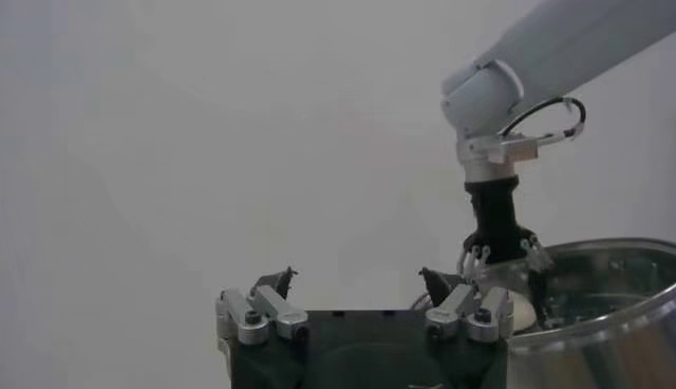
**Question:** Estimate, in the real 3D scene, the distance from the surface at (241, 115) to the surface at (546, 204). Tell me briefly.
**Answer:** About 62.6 centimeters.

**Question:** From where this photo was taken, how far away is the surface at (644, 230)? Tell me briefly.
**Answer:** It's 69.8 centimeters away.

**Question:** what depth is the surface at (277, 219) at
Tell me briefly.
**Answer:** Around 66.2 centimeters.

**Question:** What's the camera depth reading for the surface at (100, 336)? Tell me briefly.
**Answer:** Roughly 64.1 centimeters from the viewpoint.

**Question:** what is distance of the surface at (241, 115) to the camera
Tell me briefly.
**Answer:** Close to 66.0 centimeters.

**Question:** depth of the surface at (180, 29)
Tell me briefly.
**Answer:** It's roughly 65.3 centimeters from the lens.

